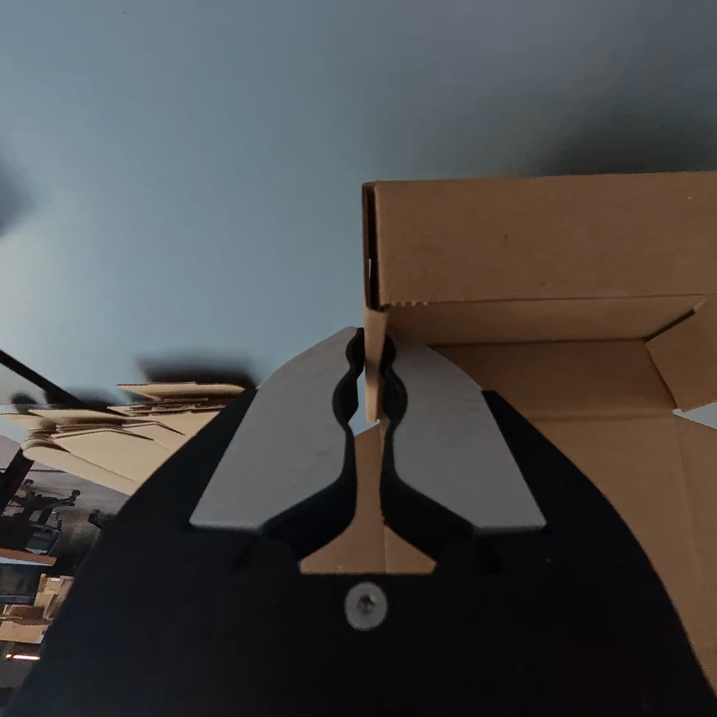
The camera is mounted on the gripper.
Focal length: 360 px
**Question:** How long would a straight line from the brown cardboard box at pixel x=579, y=349 to the grey table at pixel x=219, y=165 be, in centimetres?
**Answer:** About 19.0 cm.

**Question:** How far off is the point at x=537, y=302 from whoever took this picture, in centimetres?
**Answer:** Roughly 15.0 cm from the viewpoint.

**Question:** Distance from the point at x=235, y=643 to the point at x=225, y=108, in centimetres?
**Answer:** 15.8 cm or so.

**Question:** Give me the range from the camera to the grey table at pixel x=219, y=165. Measure in centimetres.
**Answer:** 15.1 cm or so.

**Question:** Which is the more distant of the brown cardboard box at pixel x=579, y=349 and the point at x=235, y=643?
**Answer:** The brown cardboard box at pixel x=579, y=349 lies farther out.

